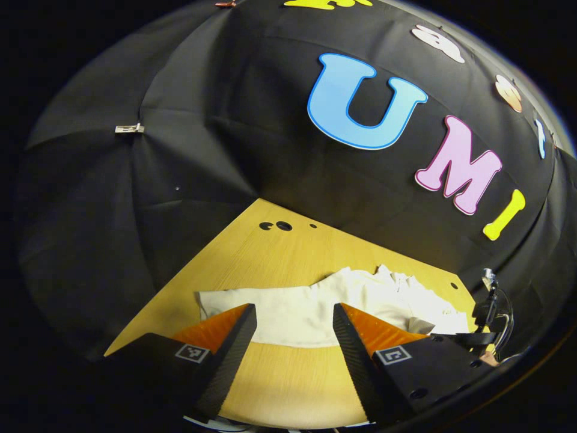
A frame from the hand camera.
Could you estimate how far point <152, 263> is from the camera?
Close to 56.6 centimetres.
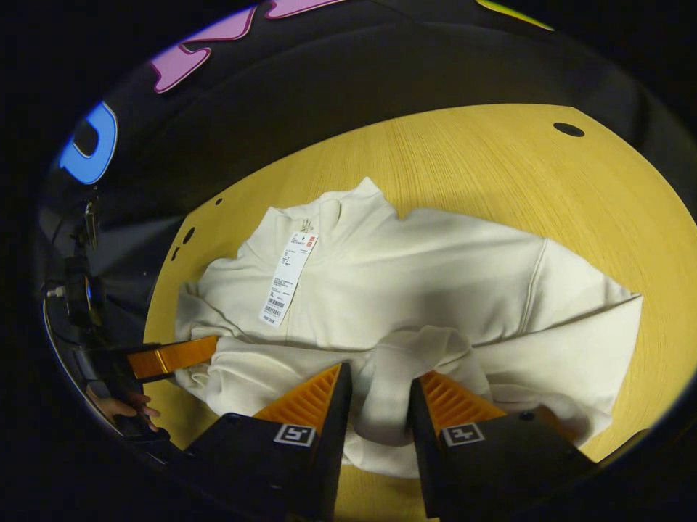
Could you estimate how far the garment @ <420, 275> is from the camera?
Close to 17.6 centimetres.
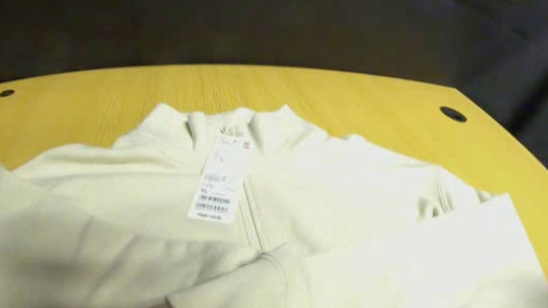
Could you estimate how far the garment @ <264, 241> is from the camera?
Close to 23.6 centimetres.
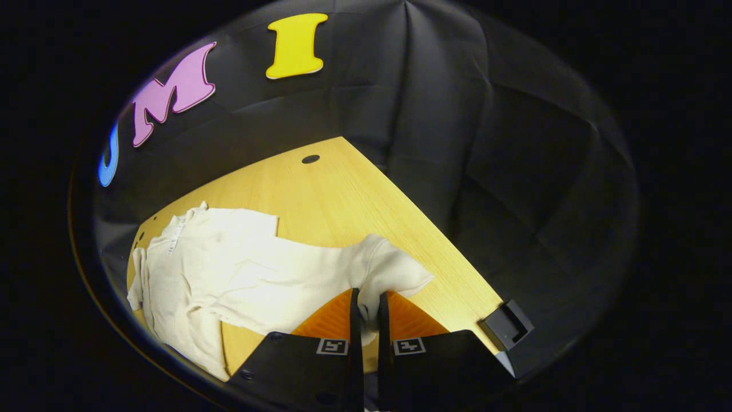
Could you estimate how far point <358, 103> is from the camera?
Close to 51.6 centimetres.
